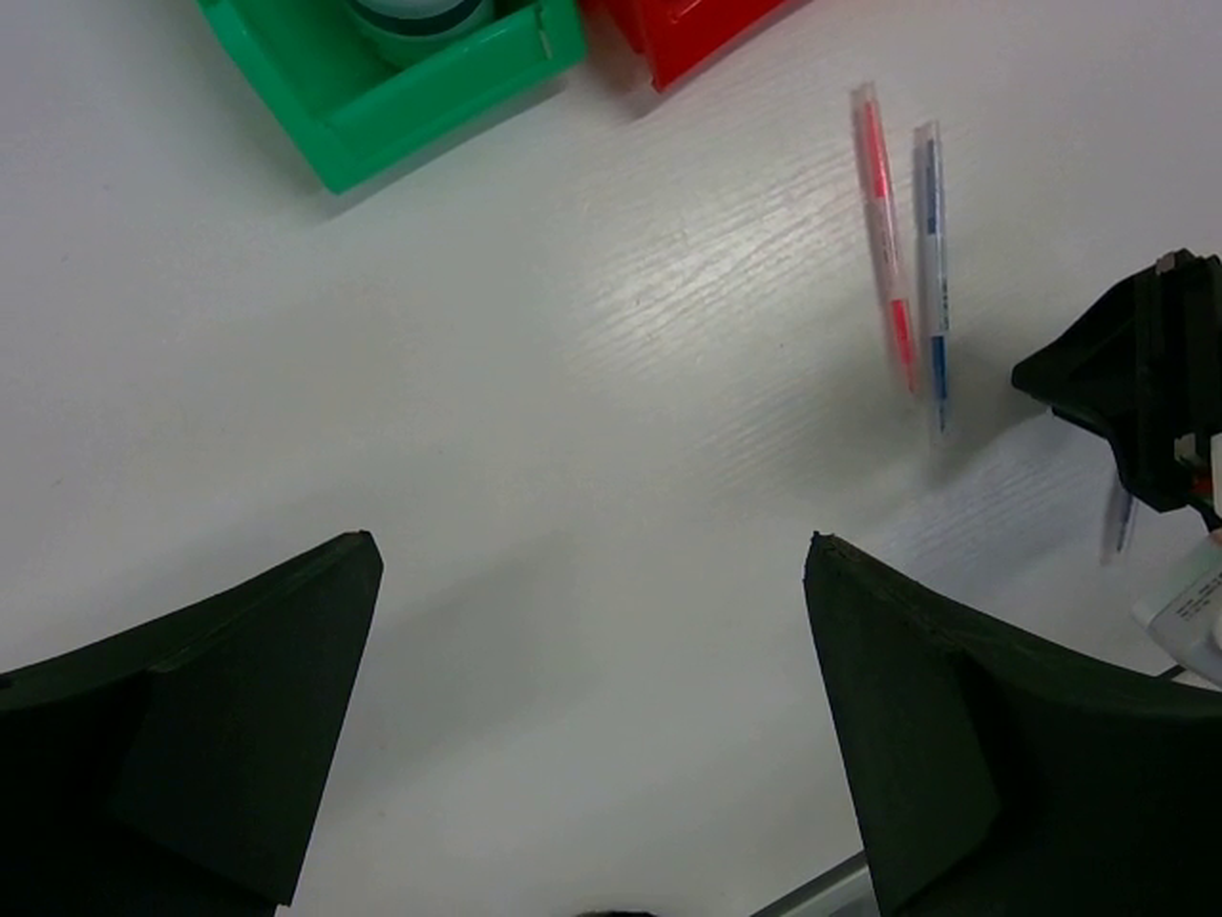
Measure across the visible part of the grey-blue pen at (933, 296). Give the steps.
Actual size ≈ 15.1 cm
Edge pixels: (927, 125), (939, 438)
Size in the image = √((939 − 927)² + (438 − 125)²) = 313 px
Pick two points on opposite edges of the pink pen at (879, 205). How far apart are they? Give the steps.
Actual size ≈ 13.7 cm
Edge pixels: (863, 87), (904, 375)
Size in the image = √((904 − 863)² + (375 − 87)²) = 291 px
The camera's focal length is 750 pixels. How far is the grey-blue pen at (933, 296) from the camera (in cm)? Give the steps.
Distance from the camera = focal length × actual size ÷ size in the image = 750 × 15.1 ÷ 313 = 36.2 cm
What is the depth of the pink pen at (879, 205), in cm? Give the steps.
Distance from the camera = focal length × actual size ÷ size in the image = 750 × 13.7 ÷ 291 = 35.3 cm
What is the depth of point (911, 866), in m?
0.10
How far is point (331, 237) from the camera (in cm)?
32.7
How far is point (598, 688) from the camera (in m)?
0.36
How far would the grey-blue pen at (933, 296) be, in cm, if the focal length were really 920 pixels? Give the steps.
Distance from the camera = focal length × actual size ÷ size in the image = 920 × 15.1 ÷ 313 = 44.4 cm
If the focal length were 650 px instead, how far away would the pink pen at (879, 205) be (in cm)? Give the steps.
Distance from the camera = focal length × actual size ÷ size in the image = 650 × 13.7 ÷ 291 = 30.6 cm
